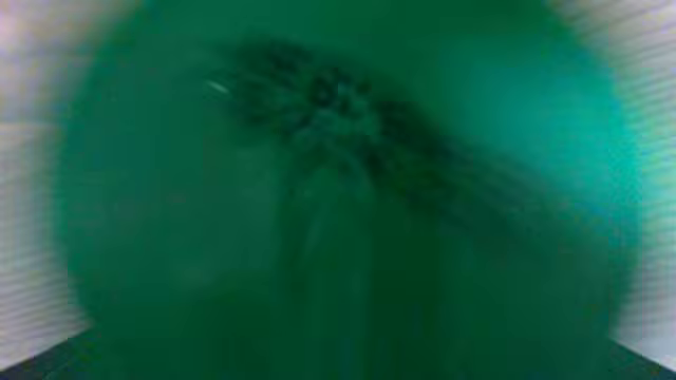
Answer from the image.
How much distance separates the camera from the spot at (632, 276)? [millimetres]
About 120mm from the camera.
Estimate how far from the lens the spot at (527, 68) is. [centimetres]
Approximately 10.9cm.
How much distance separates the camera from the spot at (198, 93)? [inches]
Around 4.6in.
